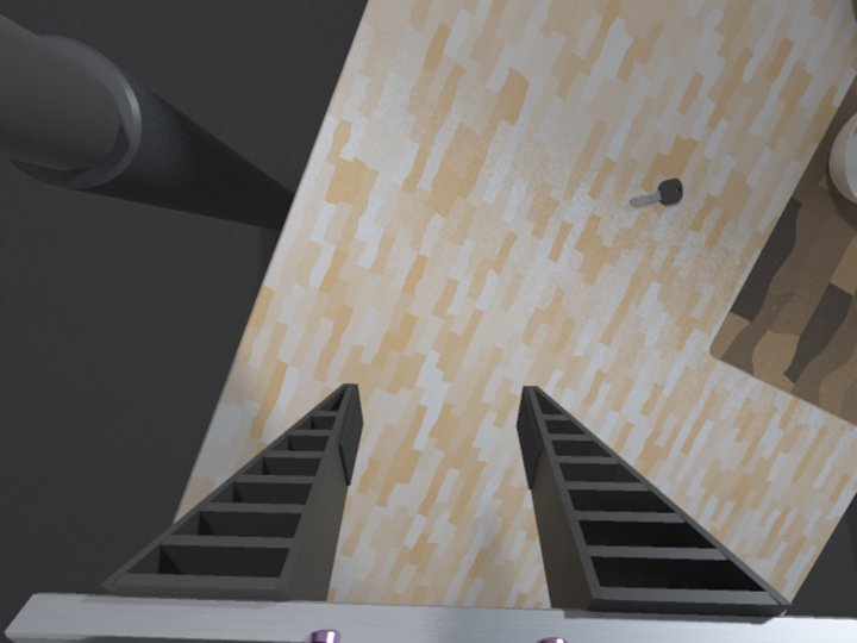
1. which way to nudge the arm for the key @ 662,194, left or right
Right.
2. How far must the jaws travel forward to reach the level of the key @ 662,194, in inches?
10.2 in.
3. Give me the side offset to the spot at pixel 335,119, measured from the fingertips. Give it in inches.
Left 3.1 in.
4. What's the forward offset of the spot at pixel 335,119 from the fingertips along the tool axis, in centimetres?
23.9 cm.
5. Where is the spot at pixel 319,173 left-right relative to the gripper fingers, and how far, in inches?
Left 3.6 in.
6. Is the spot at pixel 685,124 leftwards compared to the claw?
No.
